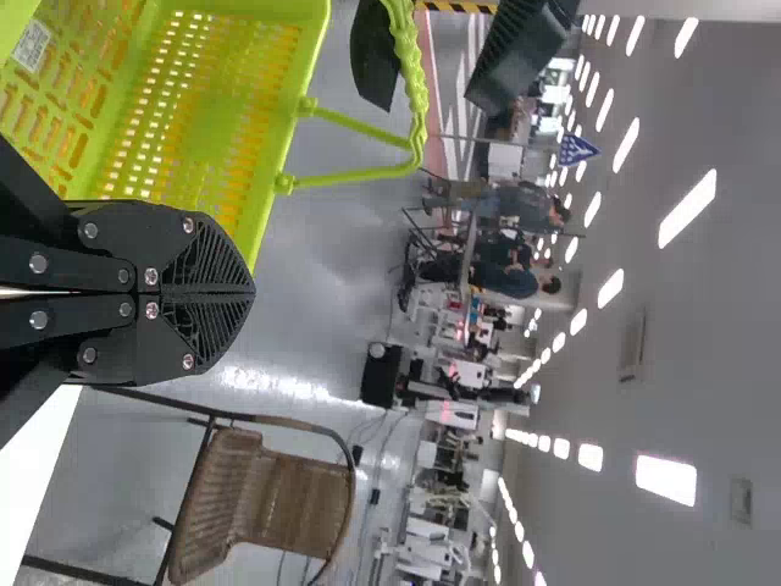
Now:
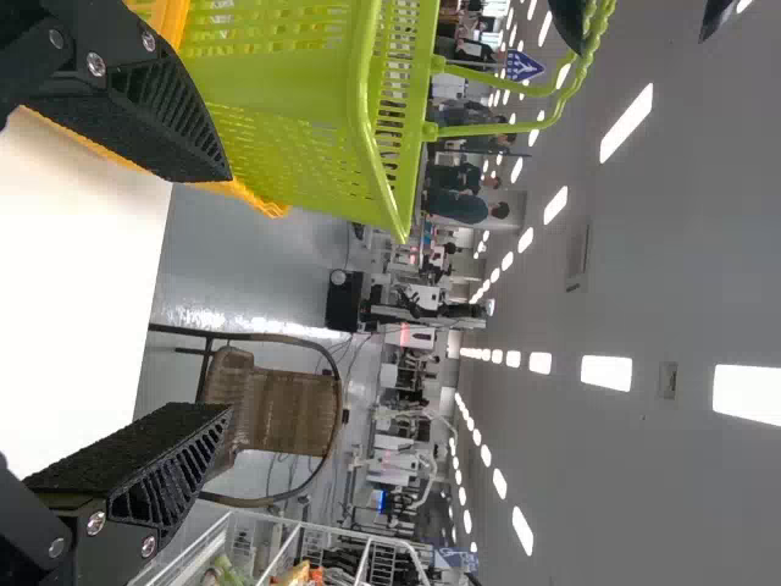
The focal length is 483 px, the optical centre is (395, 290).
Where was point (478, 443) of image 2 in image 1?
[521, 539]
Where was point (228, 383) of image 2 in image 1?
[228, 467]
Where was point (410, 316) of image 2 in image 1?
[449, 397]
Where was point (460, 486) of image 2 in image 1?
[499, 584]
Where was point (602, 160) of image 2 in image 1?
[661, 245]
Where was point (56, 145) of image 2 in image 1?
out of view
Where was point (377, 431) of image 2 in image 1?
[411, 514]
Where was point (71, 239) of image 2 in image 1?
out of view
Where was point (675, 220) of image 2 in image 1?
[745, 314]
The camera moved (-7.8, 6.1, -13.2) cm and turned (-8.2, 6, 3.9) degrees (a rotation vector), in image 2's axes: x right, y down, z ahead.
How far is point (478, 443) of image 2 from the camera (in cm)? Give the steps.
Match in image 1: (521, 539)
Lens distortion: small
Without the rotation = (521, 539) rotated by (8.2, -6, -3.9) degrees = (476, 446)
Shift in y = 446 - 443 = 3 px, too small to triangulate
Depth ~ 912.2 cm
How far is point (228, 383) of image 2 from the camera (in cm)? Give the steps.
Match in image 1: (228, 467)
Lens distortion: small
Without the rotation = (228, 467) rotated by (8.2, -6, -3.9) degrees = (188, 410)
Shift in x = 188 - 228 = -40 px
Pixels from centre = 188 - 395 = -207 px
Depth = (focal length * move right - pixels from centre * move ahead) / shift = (483 * (-7.8) - (-207) * (-13.2)) / (-40) = (-3767.4 - 2732.4) / (-40) = -6499.8 / (-40) = 162.5 cm
